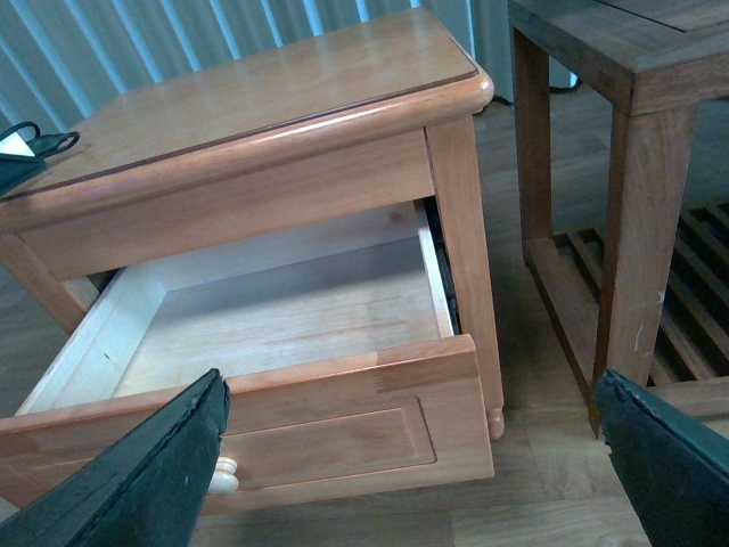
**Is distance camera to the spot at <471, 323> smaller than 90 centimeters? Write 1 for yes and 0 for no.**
1

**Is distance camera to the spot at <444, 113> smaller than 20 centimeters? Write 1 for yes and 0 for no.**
0

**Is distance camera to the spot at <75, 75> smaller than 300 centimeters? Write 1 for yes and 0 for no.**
1

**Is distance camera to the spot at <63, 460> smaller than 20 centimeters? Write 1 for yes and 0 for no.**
0

